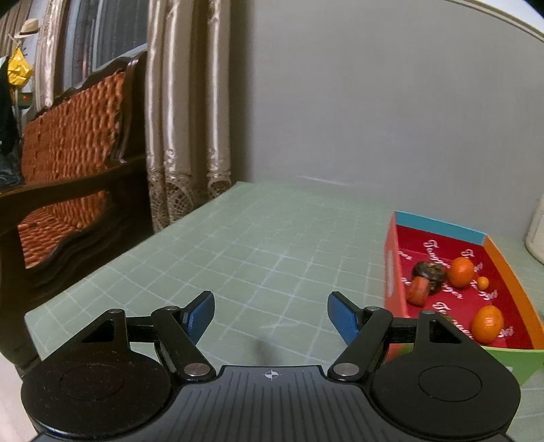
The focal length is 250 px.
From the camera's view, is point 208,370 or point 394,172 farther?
point 394,172

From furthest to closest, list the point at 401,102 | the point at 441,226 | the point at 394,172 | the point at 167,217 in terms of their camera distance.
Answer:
the point at 167,217, the point at 394,172, the point at 401,102, the point at 441,226

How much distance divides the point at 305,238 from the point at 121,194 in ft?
1.709

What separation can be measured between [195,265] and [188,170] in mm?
342

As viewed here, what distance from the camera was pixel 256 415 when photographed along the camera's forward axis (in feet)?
0.147

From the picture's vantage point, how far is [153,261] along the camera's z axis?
0.292 m

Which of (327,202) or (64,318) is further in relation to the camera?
(327,202)

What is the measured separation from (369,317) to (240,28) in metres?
0.696

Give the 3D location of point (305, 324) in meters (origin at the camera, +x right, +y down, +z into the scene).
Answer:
(0.031, 0.082, 0.220)

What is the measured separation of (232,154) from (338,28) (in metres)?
0.430

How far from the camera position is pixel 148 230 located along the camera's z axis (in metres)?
0.660

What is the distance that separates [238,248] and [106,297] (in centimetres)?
17.9

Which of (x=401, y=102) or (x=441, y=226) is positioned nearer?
(x=441, y=226)

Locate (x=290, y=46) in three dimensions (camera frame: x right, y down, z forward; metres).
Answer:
(0.045, -0.437, 0.471)

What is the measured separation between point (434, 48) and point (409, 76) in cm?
9.9

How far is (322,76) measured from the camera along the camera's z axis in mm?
478

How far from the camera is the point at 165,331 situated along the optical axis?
7.9cm

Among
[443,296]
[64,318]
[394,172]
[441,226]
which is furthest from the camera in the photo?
[394,172]

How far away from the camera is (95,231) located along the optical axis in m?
0.561

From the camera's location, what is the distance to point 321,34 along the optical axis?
16.95 inches

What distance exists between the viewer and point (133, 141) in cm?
58.5

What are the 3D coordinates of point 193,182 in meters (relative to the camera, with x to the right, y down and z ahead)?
(-0.187, -0.127, 0.586)

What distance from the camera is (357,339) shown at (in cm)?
7.6
